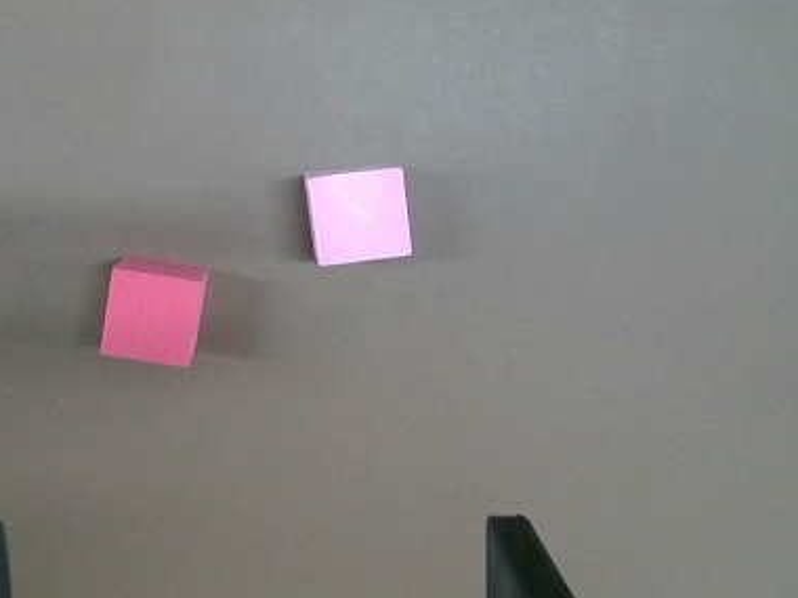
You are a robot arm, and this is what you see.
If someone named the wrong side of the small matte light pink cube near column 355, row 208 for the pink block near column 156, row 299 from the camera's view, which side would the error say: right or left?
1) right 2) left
1)
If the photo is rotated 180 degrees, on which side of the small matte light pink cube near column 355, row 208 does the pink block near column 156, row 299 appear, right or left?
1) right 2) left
1)
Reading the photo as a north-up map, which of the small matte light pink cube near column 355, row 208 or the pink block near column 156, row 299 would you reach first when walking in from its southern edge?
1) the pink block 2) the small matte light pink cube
1)
